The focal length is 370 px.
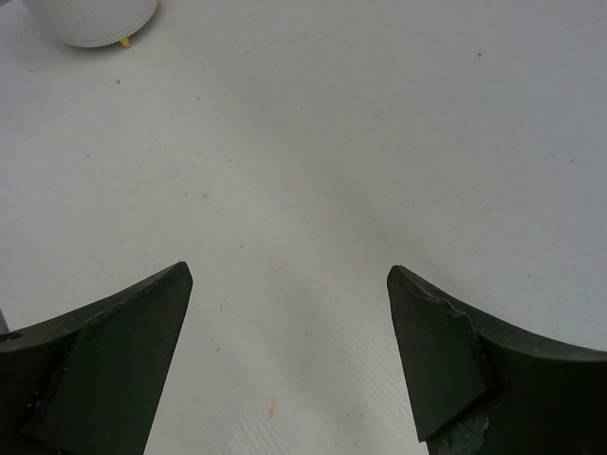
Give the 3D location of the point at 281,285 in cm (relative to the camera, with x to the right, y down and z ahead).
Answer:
(-1.9, 4.4, 31.4)

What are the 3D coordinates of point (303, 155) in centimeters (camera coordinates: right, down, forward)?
(0.0, -7.6, 36.6)

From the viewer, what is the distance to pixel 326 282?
31.2 cm

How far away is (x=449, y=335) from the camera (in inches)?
3.61

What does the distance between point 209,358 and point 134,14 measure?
394 mm

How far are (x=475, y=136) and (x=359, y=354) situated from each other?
0.237 metres

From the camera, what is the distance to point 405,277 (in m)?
0.131

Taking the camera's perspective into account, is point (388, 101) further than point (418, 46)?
No

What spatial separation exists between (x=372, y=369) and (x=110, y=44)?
0.459m

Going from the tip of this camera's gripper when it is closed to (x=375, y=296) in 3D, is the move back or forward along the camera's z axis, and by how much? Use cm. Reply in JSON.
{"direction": "forward", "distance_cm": 15.4}

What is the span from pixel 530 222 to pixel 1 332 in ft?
1.533

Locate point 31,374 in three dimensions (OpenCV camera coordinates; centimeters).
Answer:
(-4.7, 2.4, 6.3)

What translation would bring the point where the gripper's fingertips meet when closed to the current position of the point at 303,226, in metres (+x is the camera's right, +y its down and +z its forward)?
(0.007, -0.023, 0.185)

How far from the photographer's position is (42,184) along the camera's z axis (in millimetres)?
378

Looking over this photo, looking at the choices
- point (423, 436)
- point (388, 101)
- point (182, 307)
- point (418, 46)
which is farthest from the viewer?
point (418, 46)

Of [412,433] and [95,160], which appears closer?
[412,433]

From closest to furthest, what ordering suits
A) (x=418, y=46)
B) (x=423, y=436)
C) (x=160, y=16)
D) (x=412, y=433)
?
(x=423, y=436), (x=412, y=433), (x=418, y=46), (x=160, y=16)

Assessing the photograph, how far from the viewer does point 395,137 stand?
1.198ft

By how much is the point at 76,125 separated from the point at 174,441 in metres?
0.343

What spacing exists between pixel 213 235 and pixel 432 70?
0.949 feet

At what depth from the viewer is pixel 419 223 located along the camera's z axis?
12.85 inches

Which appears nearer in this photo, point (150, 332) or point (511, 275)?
point (150, 332)

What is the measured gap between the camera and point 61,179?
37.9 centimetres

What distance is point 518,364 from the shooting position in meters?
0.063

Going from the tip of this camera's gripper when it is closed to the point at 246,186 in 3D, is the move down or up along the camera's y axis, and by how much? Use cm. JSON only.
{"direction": "up", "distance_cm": 6.1}

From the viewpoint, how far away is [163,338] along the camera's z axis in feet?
0.407

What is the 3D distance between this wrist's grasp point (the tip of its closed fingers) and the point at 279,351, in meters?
0.163
